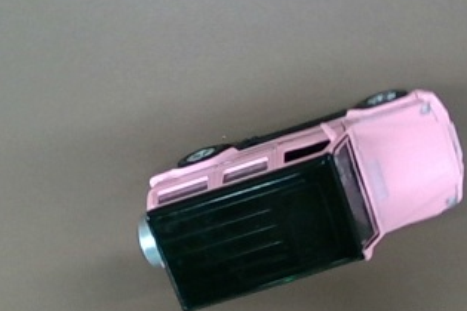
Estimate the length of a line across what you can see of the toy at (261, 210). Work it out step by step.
Real span ≈ 12.8 cm
Edge pixels: (143, 248), (458, 149)
Apparent span = √((458 - 143)² + (248 - 149)²) = 330 px
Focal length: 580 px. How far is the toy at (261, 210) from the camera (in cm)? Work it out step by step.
Distance = focal length · real span / apparent span = 580 · 12.8 / 330 = 22.5 cm
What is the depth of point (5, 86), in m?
0.241
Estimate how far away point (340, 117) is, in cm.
23.7
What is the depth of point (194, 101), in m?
0.244
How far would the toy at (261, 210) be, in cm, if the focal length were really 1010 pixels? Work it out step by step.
Distance = focal length · real span / apparent span = 1010 · 12.8 / 330 = 39.2 cm
